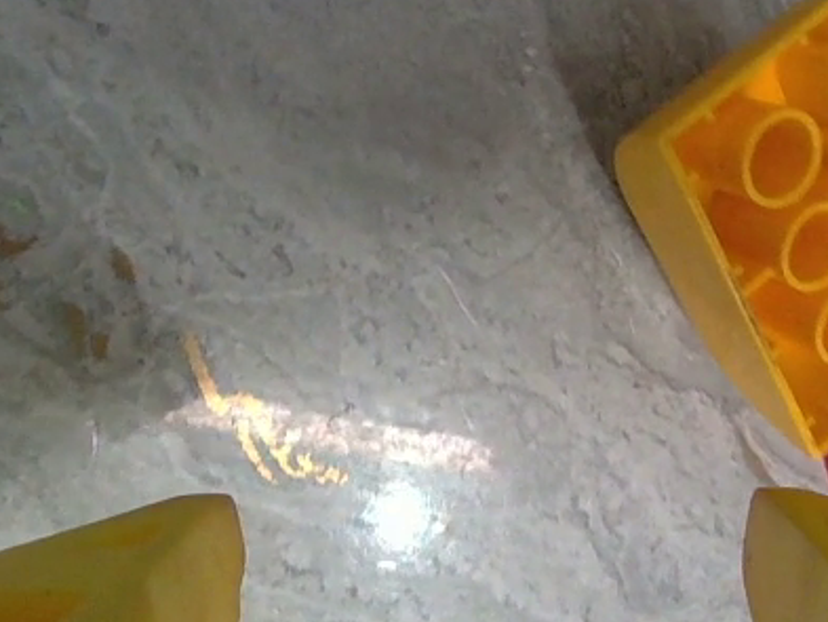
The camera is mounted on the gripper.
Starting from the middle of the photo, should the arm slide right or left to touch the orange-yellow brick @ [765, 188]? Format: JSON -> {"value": "right"}
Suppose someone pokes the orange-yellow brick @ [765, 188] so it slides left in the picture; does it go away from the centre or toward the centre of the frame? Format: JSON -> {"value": "toward the centre"}
